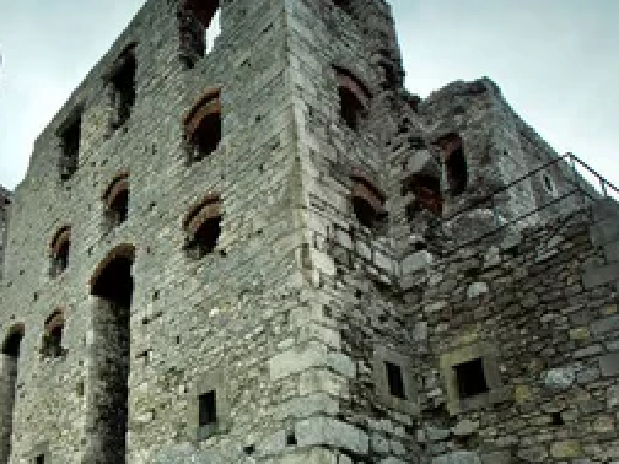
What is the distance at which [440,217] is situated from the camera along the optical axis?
11959mm

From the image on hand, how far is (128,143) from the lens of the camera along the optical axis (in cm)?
1426

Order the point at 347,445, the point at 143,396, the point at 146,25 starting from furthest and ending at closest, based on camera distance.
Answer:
the point at 146,25
the point at 143,396
the point at 347,445

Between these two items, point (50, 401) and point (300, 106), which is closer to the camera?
point (300, 106)

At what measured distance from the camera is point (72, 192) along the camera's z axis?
15.5m

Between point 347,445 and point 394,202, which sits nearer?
point 347,445

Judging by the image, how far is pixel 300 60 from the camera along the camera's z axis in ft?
37.4

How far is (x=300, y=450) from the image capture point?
26.4 ft

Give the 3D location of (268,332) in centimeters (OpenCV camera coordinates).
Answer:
(-55, 135, 919)

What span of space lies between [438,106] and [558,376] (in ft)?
37.0

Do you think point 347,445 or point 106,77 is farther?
point 106,77

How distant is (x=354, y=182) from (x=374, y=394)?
351 centimetres

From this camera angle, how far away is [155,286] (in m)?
11.5

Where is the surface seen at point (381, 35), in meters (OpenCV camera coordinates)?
(1.20, -3.54, 13.73)

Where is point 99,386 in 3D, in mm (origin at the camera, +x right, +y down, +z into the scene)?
(-3956, 2913, 12286)

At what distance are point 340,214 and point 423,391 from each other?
9.10 ft

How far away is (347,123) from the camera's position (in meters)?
12.0

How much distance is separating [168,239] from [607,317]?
6.61 meters

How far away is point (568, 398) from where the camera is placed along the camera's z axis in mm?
8588

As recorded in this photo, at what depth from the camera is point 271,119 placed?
10885 millimetres

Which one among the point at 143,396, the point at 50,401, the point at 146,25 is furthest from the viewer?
the point at 146,25

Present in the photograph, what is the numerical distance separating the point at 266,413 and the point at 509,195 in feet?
31.1

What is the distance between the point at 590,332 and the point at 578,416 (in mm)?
1005
